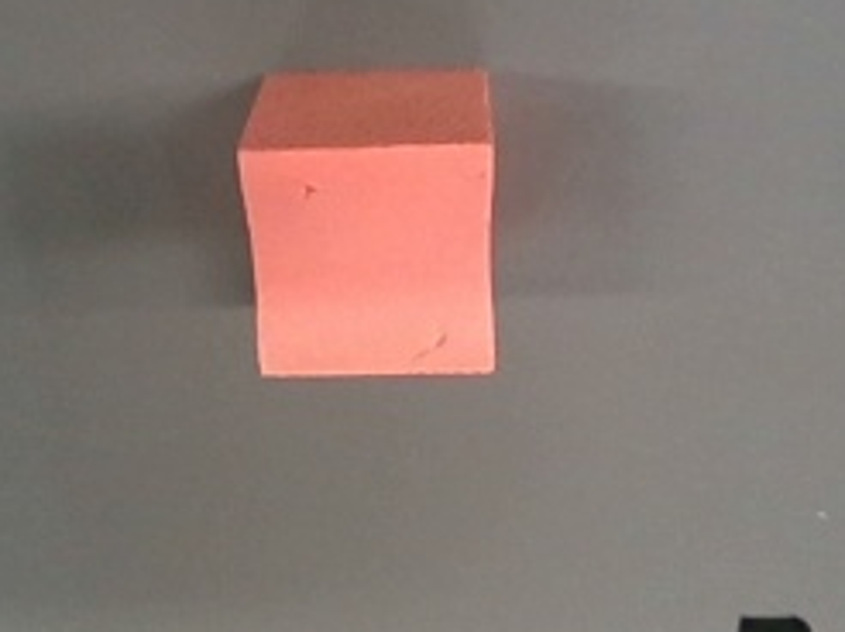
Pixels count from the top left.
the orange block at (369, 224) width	6 cm
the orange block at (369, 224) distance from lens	33 cm
